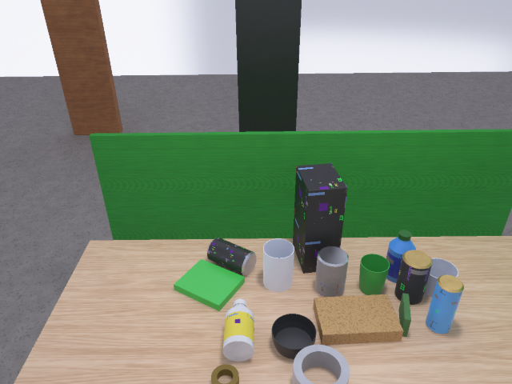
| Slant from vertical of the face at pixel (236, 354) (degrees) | 0 deg |
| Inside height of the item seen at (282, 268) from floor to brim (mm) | 103 mm |
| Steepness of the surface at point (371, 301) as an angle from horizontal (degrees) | 0 deg |
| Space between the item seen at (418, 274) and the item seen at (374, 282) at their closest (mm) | 24 mm |
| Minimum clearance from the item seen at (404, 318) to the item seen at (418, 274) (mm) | 19 mm |
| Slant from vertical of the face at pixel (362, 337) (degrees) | 1 deg |
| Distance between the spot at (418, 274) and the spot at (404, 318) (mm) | 107 mm |
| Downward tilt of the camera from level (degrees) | 31 deg |
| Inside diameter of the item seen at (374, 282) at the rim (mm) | 66 mm |
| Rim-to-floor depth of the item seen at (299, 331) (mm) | 37 mm |
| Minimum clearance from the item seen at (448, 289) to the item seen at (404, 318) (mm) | 43 mm |
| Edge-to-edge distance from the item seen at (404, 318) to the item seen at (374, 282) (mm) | 55 mm |
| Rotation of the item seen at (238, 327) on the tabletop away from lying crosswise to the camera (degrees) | 90 deg |
